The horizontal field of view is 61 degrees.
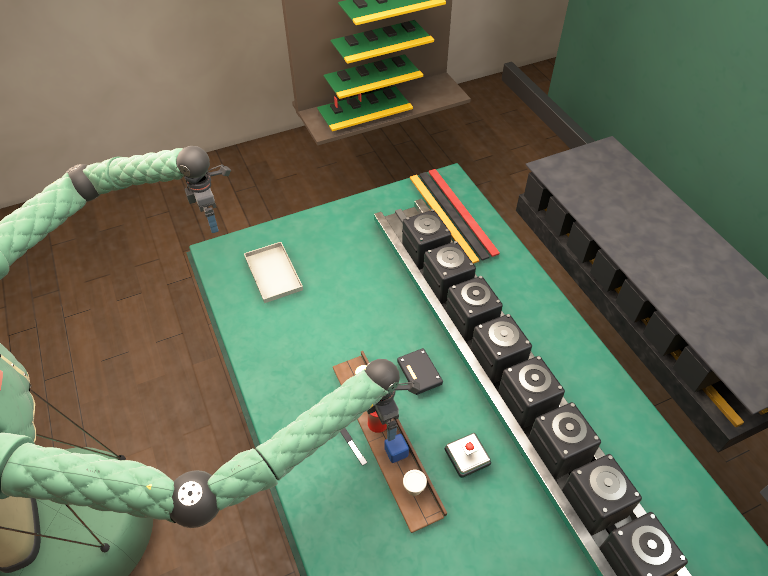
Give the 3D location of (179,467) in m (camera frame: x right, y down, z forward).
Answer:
(-0.801, 0.703, 2.534)

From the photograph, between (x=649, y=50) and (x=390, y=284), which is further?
(x=649, y=50)

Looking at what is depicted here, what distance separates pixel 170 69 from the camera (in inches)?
130.13

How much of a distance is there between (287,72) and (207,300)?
1.914 m

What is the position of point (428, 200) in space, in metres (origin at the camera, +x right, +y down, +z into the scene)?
(0.163, -0.321, 2.372)

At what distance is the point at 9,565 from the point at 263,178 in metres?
2.214

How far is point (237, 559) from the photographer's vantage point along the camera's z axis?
231.4 centimetres

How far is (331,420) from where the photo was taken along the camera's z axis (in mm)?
1469

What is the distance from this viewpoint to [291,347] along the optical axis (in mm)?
1989

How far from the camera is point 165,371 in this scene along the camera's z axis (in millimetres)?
2813

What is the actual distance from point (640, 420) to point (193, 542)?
1.609 m

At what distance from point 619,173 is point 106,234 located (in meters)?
2.512

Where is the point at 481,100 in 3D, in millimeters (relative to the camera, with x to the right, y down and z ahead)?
(612, -1178, 4064)

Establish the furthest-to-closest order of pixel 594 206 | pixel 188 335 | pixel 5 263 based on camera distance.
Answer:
pixel 188 335 → pixel 594 206 → pixel 5 263

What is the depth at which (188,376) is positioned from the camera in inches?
110.09

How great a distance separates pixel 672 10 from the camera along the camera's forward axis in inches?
98.57

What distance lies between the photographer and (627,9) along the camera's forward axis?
2.716 meters

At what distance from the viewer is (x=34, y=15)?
9.404ft

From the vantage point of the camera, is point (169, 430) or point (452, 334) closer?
point (452, 334)

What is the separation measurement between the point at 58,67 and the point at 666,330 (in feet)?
9.502

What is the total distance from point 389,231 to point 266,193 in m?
1.484

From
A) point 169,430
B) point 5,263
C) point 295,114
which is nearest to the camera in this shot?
point 5,263
